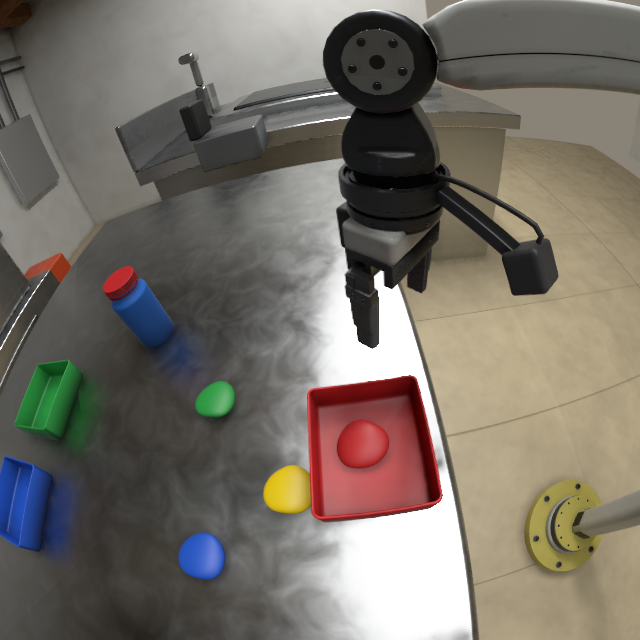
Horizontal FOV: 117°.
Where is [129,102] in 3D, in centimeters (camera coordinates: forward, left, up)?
(233.0, 203.9, 232.8)

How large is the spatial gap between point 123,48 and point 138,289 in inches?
138.69

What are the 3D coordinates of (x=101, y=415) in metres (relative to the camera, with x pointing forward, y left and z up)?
(0.396, 0.348, -0.152)

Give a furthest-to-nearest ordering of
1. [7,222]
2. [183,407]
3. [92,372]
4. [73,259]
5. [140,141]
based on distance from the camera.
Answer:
1. [73,259]
2. [7,222]
3. [140,141]
4. [92,372]
5. [183,407]

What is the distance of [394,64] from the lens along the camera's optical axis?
0.104 meters

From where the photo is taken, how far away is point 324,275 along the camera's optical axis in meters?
0.519

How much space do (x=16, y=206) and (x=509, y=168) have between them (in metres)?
5.211

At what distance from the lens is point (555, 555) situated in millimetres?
642

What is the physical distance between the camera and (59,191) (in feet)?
8.766

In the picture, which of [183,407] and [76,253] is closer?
[183,407]

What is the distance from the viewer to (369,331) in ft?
0.749

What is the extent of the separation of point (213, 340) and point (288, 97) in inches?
62.18

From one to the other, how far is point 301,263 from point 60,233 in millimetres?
3910

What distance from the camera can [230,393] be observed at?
38.4 cm

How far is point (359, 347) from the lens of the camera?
41.2 centimetres

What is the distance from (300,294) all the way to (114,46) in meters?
3.683

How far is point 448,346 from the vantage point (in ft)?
4.476

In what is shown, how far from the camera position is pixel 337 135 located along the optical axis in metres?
1.200

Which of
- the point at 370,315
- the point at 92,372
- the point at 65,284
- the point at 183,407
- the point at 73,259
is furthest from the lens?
the point at 73,259

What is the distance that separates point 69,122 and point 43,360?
377.1 cm

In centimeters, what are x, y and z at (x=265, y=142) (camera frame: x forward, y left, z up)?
(106.9, 21.2, 69.1)

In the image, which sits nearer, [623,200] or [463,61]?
[463,61]
